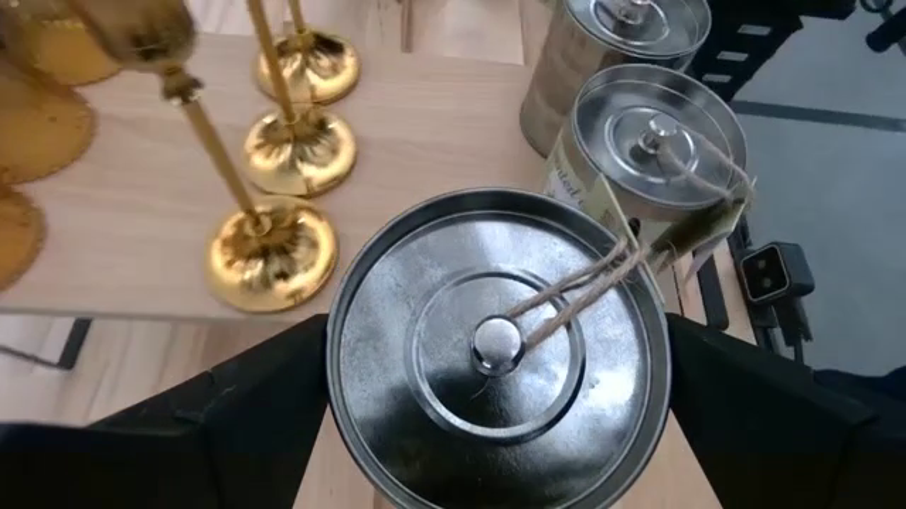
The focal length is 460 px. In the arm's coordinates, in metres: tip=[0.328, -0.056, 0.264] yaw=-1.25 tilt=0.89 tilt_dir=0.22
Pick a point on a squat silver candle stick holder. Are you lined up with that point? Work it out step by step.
Squat silver candle stick holder: at (494, 347)
Where the gripper would land if it went straight down: (499, 338)
Gap right in the image ≈ -0.003 m
Gap up in the image ≈ -0.006 m
Image right, in the arm's axes = (cos(yaw), sin(yaw)) = (cos(-1.25), sin(-1.25)) = (0.315, -0.949)
Image up, in the arm's axes = (-sin(yaw), cos(yaw)) = (0.949, 0.315)
Move = gap right * image right + gap up * image up = -0.003 * (0.315, -0.949) + (-0.006) * (0.949, 0.315) = (-0.007, 0.001) m
New position = tip + move = (0.328, -0.056) + (-0.007, 0.001) = (0.321, -0.055) m
Length of the move = sqrt((-0.007)^2 + 0.001^2) = 0.007 m
Lined up (within 0.02 m)? 0.007 < 0.02, so yes
